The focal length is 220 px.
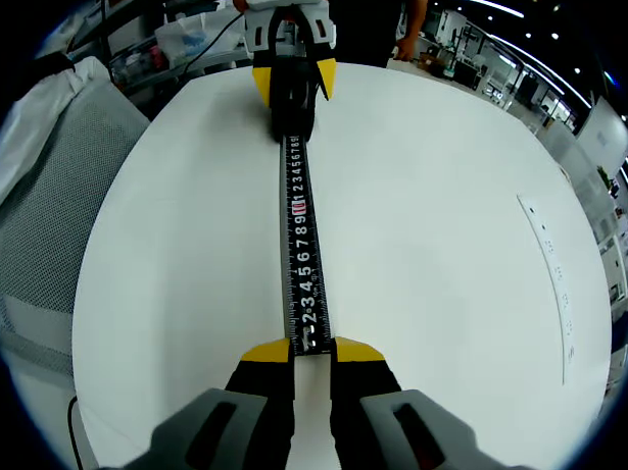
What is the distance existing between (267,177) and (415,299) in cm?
16.5

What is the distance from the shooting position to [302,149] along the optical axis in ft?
0.634

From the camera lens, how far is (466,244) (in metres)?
0.170

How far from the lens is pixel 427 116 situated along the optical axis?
29.1 centimetres

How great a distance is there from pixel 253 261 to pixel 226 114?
0.235 metres

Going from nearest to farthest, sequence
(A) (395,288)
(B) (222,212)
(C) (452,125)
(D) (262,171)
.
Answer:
1. (A) (395,288)
2. (B) (222,212)
3. (D) (262,171)
4. (C) (452,125)

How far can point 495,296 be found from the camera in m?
0.144

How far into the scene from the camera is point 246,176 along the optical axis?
19.5 cm

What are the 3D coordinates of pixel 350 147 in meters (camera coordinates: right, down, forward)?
(0.041, -0.098, 0.224)

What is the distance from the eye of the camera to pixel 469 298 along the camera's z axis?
0.473ft

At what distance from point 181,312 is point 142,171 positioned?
0.196 meters

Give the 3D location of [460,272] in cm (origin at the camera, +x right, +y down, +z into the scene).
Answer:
(12.7, 3.2, 15.6)

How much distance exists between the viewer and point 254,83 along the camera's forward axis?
324 millimetres

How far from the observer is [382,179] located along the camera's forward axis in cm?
20.1

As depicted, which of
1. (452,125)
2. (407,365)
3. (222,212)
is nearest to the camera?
(407,365)

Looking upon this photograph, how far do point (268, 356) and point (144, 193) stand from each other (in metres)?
0.222

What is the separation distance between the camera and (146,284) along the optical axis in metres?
0.137

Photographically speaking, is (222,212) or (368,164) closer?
(222,212)

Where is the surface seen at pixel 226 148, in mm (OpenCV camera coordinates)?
(-100, -99, 218)

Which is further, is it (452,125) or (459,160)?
(452,125)

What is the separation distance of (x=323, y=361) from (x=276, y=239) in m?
0.095

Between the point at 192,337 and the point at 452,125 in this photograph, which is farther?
the point at 452,125
